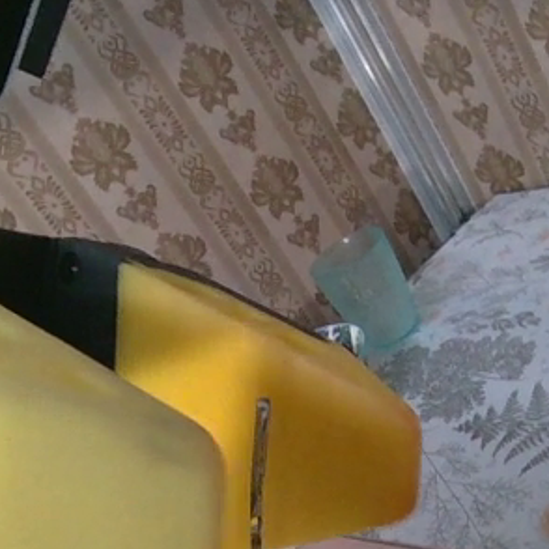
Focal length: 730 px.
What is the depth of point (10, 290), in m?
0.136
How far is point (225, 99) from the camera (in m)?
0.767
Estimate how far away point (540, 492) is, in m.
0.441
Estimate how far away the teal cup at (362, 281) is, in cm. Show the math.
Actual span ≈ 10.8 cm
Endpoints: (340, 242), (397, 341)
Apparent span = √((397 − 340)² + (341 − 242)²) = 114 px
Depth = focal length × actual span ÷ apparent span = 730 × 10.8 ÷ 114 = 69.2 cm
